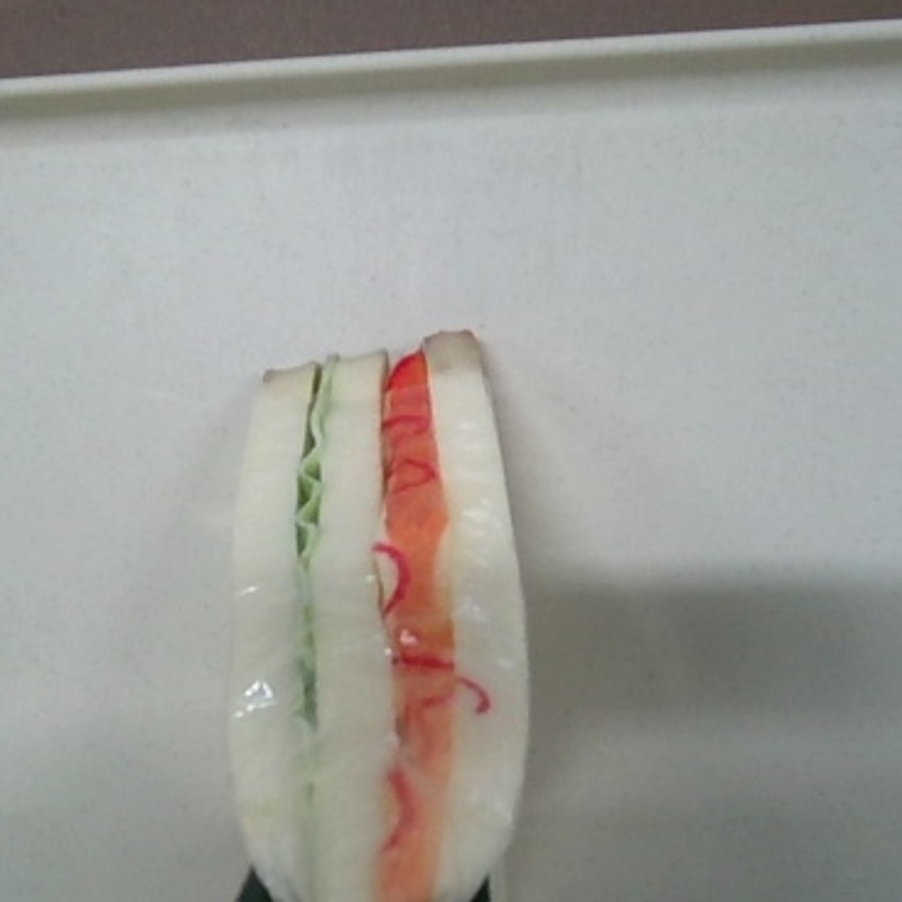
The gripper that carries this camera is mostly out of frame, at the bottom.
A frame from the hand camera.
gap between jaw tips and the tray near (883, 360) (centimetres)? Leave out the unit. 15.0
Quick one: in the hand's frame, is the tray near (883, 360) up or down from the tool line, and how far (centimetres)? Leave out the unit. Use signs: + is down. -9.4
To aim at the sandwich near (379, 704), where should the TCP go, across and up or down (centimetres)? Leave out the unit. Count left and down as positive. -0.2, -4.0
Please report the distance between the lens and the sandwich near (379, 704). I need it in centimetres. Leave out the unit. 13.9
